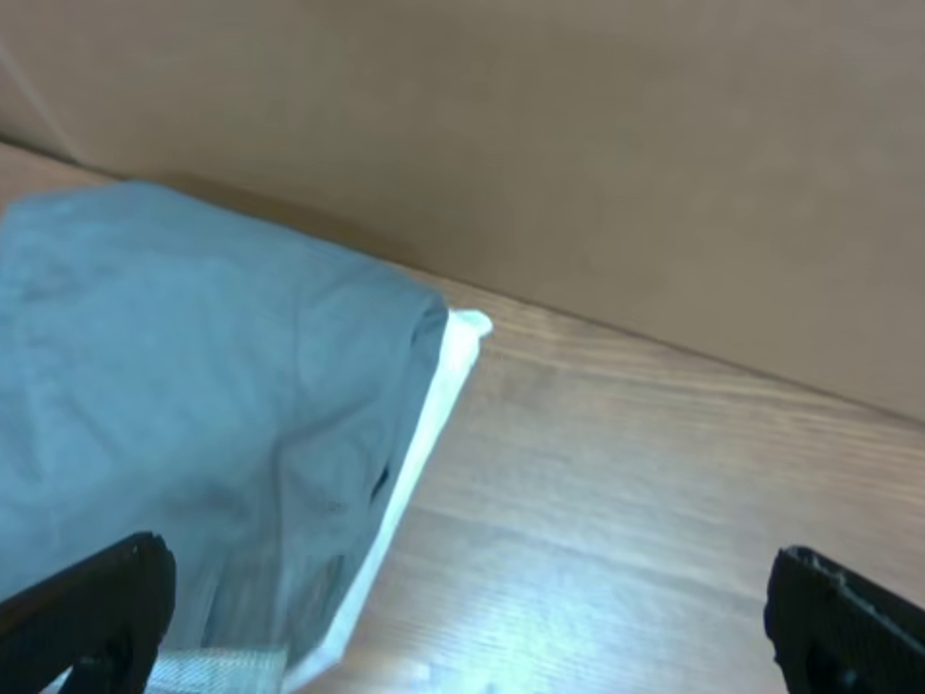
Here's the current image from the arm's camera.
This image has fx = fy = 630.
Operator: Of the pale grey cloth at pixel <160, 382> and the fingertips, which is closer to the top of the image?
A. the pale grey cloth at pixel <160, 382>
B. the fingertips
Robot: A.
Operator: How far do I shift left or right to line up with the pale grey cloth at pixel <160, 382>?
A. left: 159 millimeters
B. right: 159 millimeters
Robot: A.
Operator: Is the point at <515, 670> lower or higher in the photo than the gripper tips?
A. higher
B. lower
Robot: B.
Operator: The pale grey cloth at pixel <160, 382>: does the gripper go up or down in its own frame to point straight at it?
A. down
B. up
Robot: A.
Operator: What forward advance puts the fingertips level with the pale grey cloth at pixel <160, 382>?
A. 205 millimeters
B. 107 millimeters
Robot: A.
